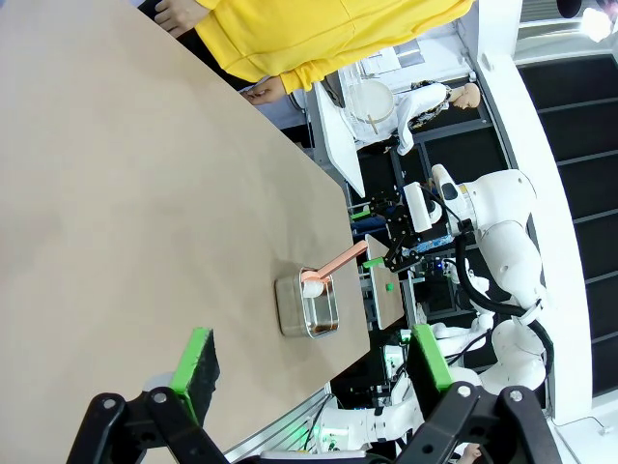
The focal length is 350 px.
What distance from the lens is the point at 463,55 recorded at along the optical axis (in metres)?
4.43

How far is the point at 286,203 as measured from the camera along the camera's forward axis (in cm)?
74.4

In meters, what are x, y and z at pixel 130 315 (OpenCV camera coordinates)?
(-0.174, 0.077, 0.309)

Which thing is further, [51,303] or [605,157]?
[605,157]

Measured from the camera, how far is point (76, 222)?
0.27 m

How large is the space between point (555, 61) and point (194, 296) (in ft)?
19.27

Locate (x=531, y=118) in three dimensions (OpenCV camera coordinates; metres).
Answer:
(3.034, -1.614, 3.907)

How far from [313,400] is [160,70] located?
94.0 cm

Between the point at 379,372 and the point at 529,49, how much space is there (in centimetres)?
499.8

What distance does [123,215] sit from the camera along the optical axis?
32.8 centimetres

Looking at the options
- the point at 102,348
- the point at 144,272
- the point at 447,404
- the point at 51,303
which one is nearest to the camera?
the point at 447,404

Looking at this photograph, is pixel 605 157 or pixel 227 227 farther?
pixel 605 157

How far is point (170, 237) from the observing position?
392mm

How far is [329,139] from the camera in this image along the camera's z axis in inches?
52.67

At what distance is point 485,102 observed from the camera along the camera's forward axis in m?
4.36

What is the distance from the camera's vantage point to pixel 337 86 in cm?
156.9

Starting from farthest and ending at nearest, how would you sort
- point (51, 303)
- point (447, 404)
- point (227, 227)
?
point (227, 227)
point (51, 303)
point (447, 404)

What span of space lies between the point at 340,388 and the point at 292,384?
5.321ft

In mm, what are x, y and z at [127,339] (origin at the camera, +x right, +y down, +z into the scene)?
(-174, 99, 299)

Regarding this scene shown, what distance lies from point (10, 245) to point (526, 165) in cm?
488.5

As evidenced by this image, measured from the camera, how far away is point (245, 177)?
0.60 meters

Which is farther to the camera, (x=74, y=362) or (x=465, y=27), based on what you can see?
(x=465, y=27)

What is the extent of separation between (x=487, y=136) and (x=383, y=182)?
5.442 ft
